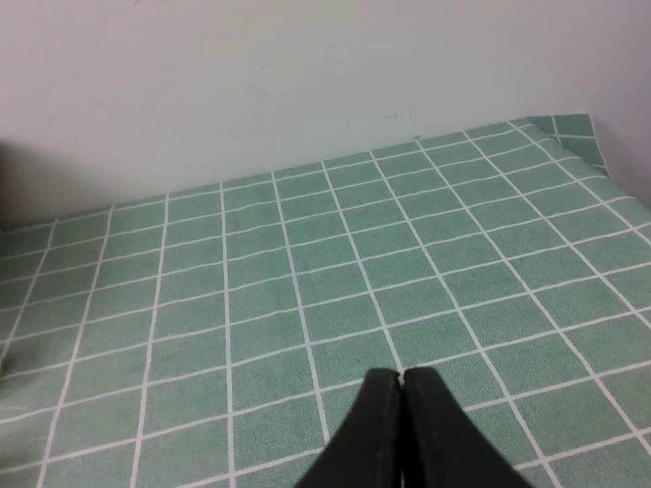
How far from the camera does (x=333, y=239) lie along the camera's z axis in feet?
1.557

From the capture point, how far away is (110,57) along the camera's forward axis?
524mm

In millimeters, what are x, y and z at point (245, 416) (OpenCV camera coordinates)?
(-43, 93, 335)

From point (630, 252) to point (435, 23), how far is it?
10.91 inches

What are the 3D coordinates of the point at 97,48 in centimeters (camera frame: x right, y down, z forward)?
(-18.2, -15.7, 51.8)

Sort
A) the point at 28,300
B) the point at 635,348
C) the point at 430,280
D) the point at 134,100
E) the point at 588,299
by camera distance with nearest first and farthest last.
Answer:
the point at 635,348 → the point at 588,299 → the point at 430,280 → the point at 28,300 → the point at 134,100

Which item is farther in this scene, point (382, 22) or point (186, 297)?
point (382, 22)

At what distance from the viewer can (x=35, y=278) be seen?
49.5cm

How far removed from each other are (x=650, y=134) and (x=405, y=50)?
0.302 m

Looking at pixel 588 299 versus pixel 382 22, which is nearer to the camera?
pixel 588 299

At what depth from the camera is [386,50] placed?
0.559m

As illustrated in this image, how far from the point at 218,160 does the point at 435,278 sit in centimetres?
26.5

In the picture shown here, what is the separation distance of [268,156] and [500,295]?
28.9 cm

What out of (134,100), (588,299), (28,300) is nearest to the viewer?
(588,299)

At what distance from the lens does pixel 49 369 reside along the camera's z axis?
399 millimetres

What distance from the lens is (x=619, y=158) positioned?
25.96 inches

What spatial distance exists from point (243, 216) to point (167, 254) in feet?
0.233

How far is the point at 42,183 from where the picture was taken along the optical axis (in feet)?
1.866

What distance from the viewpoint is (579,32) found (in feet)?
1.891

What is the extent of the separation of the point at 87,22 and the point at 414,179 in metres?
0.290

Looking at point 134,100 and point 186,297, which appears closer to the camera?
point 186,297

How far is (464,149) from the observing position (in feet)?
1.891

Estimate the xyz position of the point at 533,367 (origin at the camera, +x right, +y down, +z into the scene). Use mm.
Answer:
(113, 67, 327)
